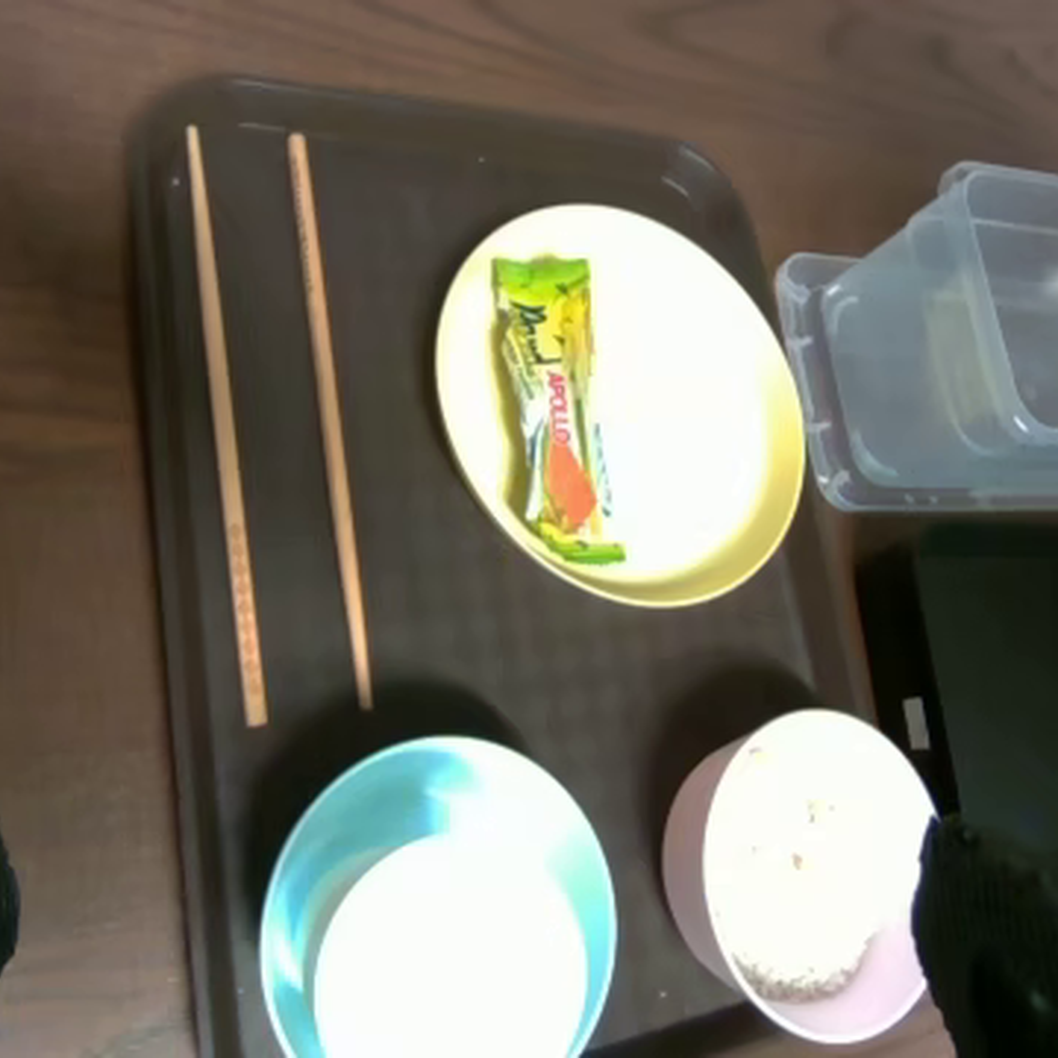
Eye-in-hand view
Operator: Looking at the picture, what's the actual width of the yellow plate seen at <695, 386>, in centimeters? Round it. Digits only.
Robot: 19
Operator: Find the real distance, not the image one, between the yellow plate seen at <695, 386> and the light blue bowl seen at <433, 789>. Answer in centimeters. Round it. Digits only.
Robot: 24
